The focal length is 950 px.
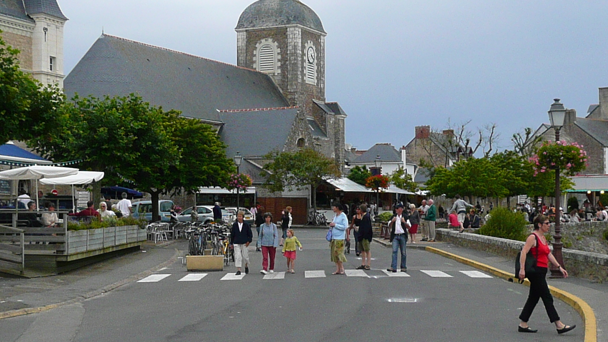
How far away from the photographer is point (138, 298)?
56.1 feet

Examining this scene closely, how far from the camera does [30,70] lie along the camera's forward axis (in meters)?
58.7

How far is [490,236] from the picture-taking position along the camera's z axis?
30.1 metres

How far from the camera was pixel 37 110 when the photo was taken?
24.1 metres

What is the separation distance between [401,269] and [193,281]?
199 inches

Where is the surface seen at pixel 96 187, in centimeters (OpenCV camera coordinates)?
(-823, 65, 3784)

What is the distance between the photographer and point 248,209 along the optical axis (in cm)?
6391

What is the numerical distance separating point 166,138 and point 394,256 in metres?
20.0

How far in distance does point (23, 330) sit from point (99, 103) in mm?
29271

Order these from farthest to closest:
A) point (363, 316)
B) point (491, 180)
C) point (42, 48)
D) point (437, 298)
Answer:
1. point (42, 48)
2. point (491, 180)
3. point (437, 298)
4. point (363, 316)

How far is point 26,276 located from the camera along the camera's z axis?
2041 cm

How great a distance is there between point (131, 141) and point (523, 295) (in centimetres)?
2510

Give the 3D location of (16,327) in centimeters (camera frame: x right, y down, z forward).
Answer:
(-400, 217, 1320)

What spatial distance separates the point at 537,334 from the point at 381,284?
756cm

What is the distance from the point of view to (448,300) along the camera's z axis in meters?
15.8

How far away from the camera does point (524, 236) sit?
29.6m

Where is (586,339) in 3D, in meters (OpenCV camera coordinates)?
(3.20, 1.91, 10.86)

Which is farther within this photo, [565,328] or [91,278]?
[91,278]

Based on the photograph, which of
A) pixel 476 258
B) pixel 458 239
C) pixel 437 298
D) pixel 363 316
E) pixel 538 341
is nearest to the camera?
pixel 538 341

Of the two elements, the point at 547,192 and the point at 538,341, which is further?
the point at 547,192

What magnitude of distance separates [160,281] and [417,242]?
1790 cm

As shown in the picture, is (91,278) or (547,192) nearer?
(91,278)

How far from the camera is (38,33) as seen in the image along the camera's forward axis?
6101 cm
